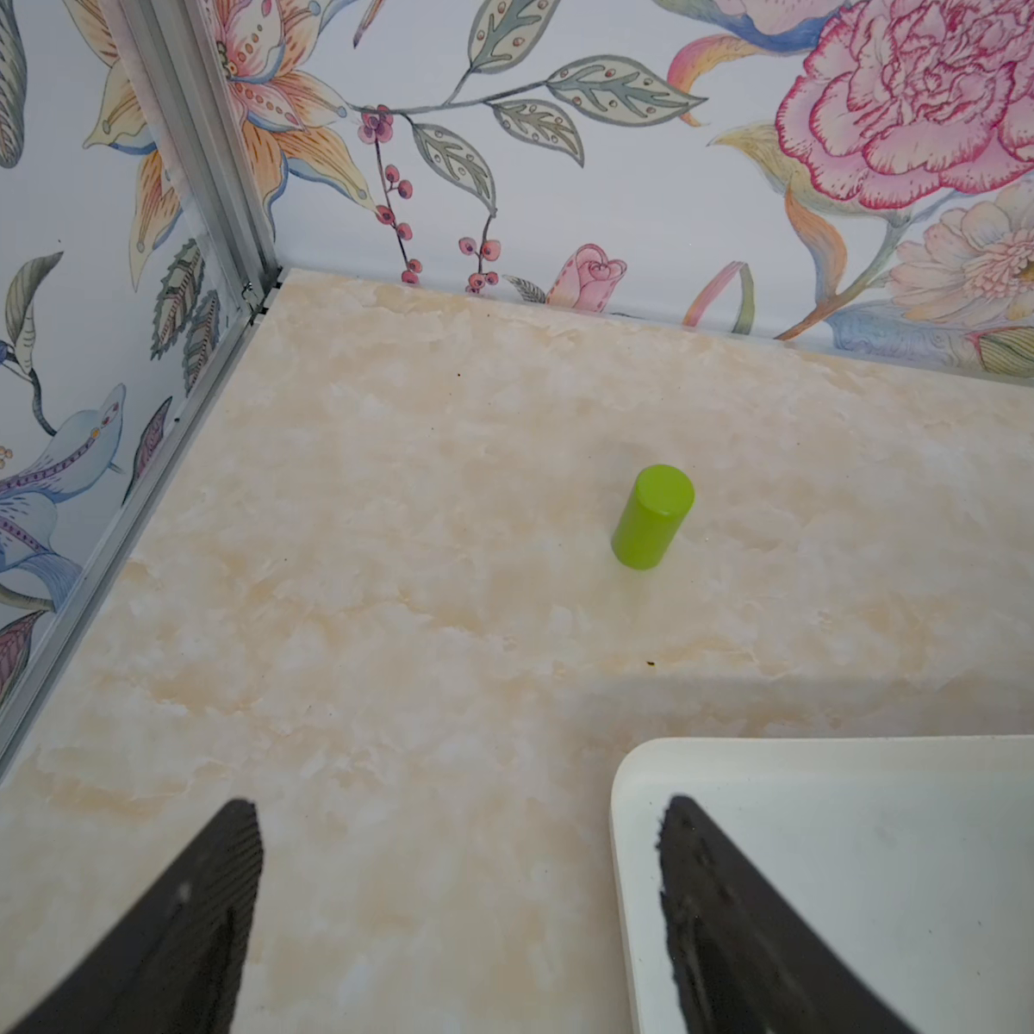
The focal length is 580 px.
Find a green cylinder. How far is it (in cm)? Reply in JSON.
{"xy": [652, 518], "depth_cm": 29.0}
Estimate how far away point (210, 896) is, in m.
0.077
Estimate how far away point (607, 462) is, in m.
0.368
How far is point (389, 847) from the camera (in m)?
0.262
